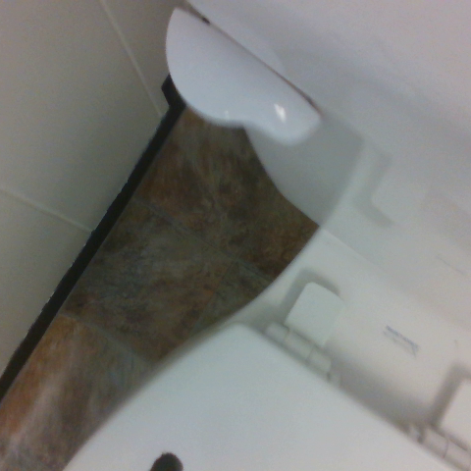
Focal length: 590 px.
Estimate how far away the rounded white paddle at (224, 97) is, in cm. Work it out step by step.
Physical span ≈ 3.2 cm
Endpoints: (208, 120), (254, 57)
Apparent span = √((254 - 208)² + (120 - 57)²) = 78 px
Depth = focal length · physical span / apparent span = 590 · 3.2 / 78 = 24.2 cm
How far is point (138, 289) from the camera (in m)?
0.828
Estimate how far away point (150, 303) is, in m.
0.826
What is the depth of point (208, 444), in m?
0.426
